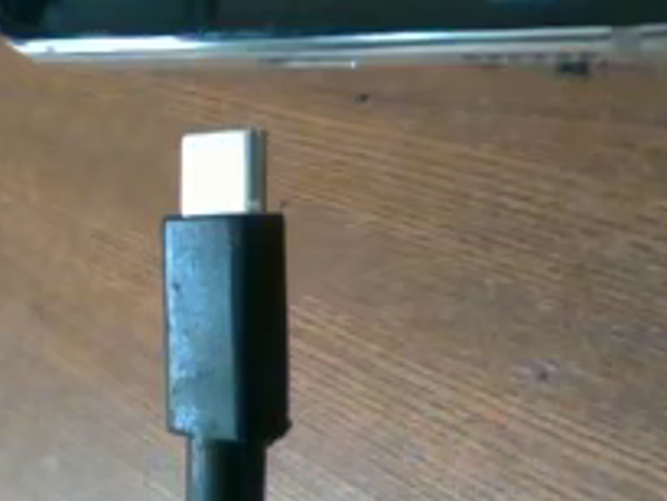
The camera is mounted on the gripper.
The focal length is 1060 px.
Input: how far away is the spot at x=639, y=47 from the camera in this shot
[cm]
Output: 6.3 cm.
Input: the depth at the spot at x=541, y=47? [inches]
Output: 2.6 in.
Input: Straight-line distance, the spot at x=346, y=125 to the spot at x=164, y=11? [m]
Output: 0.191 m.
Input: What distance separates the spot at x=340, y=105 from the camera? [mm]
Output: 275 mm.
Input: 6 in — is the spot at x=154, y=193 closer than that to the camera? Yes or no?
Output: No.
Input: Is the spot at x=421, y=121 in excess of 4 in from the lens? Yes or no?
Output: Yes.
